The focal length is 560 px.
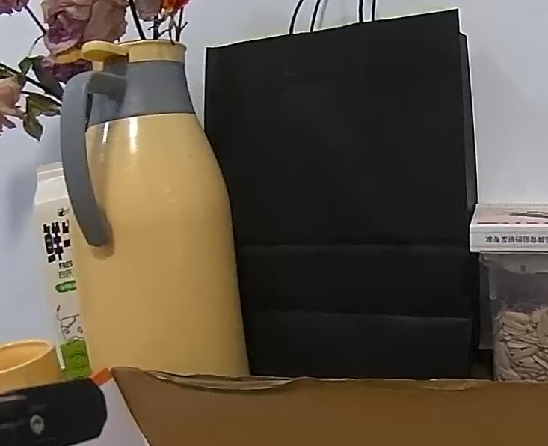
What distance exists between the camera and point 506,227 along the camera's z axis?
390 millimetres

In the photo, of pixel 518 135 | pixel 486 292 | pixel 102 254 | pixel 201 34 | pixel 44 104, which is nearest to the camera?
pixel 102 254

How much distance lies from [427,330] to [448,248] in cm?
7.5

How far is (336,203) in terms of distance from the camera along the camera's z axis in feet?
1.622

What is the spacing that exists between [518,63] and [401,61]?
153 mm

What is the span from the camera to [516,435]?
0.933 feet

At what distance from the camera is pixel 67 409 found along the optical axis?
14.6 centimetres

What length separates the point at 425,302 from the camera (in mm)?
460

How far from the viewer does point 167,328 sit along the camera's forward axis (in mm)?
416

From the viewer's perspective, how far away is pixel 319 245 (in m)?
0.505

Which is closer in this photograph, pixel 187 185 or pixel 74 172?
pixel 74 172

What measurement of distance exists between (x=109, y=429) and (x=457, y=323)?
293 millimetres

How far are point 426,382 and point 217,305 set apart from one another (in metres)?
0.193

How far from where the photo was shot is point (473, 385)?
29.1 cm

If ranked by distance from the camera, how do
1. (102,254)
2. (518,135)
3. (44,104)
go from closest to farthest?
(102,254) < (518,135) < (44,104)

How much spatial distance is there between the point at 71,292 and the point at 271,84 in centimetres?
28.6

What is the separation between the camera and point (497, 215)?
44.5 centimetres

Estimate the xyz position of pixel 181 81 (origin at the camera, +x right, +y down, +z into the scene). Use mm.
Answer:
(-79, -118, 449)

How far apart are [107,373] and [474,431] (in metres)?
0.254

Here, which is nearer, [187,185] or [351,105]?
[187,185]

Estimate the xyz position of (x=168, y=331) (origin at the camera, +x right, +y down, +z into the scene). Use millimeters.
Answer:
(-82, 79, 416)

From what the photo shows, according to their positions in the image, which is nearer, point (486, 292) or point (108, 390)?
point (108, 390)

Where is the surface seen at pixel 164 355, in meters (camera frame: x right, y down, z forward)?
(-0.087, 0.098, 0.416)
